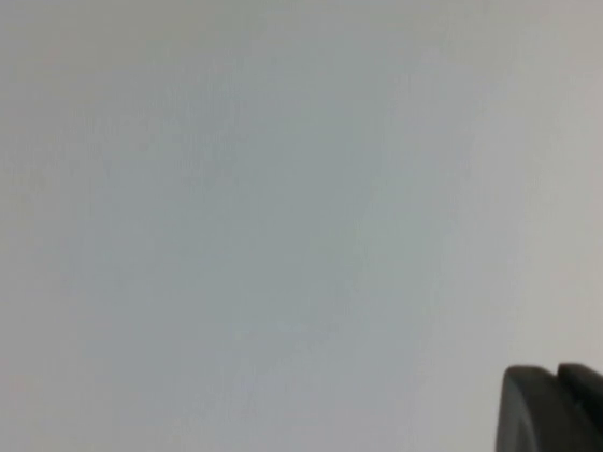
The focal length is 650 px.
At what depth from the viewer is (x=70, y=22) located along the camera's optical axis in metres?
0.354

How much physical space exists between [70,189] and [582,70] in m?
0.296

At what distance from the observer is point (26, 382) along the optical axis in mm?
386

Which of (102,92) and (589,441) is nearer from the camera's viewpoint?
(589,441)

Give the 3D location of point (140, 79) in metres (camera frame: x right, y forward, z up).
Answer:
(-0.088, 0.358, 0.080)

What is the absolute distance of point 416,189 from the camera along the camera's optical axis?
0.376 metres

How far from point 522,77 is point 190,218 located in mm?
204

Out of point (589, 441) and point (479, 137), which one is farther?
point (479, 137)

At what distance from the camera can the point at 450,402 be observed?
400 millimetres

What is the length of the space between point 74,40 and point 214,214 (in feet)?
0.391

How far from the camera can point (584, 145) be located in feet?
1.246

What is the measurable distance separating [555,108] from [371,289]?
14.7 cm

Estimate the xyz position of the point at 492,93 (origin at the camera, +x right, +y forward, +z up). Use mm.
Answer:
(108, 373, 75)

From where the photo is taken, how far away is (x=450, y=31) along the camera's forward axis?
0.366 m

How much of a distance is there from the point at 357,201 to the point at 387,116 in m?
0.051

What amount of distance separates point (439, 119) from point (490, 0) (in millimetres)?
70

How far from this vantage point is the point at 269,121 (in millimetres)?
365

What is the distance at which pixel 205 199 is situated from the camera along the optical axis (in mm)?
371

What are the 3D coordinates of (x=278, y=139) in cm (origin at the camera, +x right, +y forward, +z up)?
(-1.3, 36.7, 4.9)

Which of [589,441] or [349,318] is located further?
[349,318]

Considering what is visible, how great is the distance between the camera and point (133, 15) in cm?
35.6
